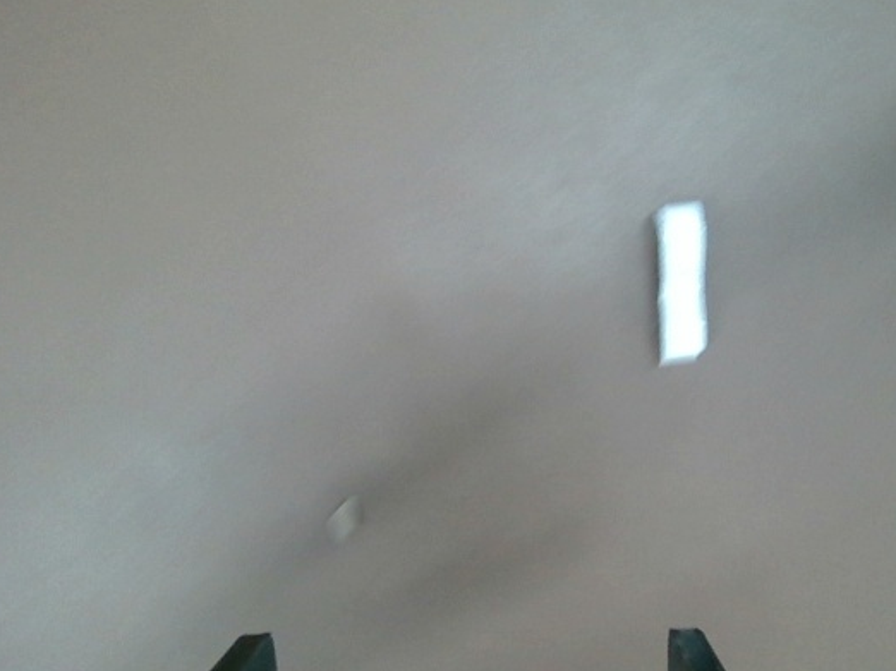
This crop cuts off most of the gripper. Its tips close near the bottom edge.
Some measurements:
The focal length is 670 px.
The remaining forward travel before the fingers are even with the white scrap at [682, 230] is 17.4 cm.
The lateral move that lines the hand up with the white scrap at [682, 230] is 9.3 cm to the right.
